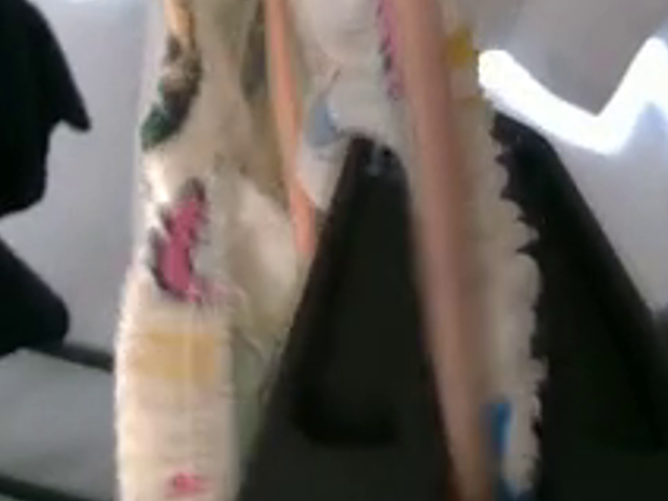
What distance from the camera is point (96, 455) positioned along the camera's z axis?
1.09 meters

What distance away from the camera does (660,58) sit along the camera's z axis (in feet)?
3.47

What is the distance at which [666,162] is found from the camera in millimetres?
1202

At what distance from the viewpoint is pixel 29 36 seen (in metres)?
0.66

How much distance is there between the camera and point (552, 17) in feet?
3.40

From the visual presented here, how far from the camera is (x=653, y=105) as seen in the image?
3.755ft
